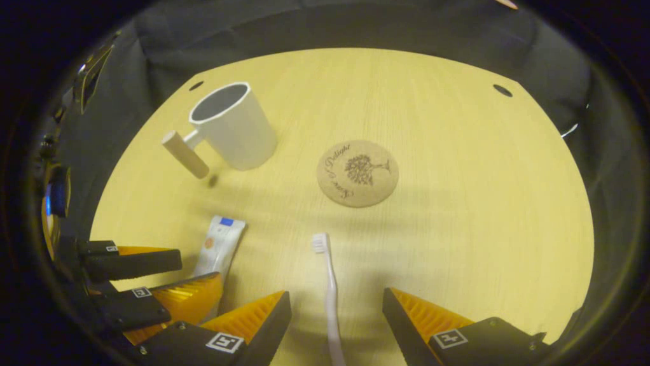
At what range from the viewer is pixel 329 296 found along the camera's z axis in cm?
17.8

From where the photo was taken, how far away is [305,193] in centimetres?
25.3

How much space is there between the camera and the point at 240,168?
0.953 feet

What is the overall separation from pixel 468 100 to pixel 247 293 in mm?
505

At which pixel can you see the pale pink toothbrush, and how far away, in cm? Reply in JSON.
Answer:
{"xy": [330, 301], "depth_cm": 17.3}

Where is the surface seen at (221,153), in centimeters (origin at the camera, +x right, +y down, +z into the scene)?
(-13.4, -4.8, 25.0)

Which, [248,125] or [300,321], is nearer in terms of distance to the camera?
[300,321]

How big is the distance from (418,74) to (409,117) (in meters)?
0.20

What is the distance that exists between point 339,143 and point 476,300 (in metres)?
0.28

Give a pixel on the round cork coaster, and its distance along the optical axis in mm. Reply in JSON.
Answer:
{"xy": [357, 174], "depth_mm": 254}

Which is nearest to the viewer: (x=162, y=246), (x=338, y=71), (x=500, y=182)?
(x=500, y=182)

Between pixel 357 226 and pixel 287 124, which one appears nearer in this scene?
pixel 357 226

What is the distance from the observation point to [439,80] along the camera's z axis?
361 millimetres

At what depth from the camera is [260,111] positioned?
243mm

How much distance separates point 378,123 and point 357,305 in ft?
0.93

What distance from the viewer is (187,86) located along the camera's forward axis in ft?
2.38

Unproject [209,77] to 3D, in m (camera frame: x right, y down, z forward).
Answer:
(-0.502, -0.556, 0.715)

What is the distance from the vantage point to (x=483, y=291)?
148 mm

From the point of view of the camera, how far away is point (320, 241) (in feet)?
0.70
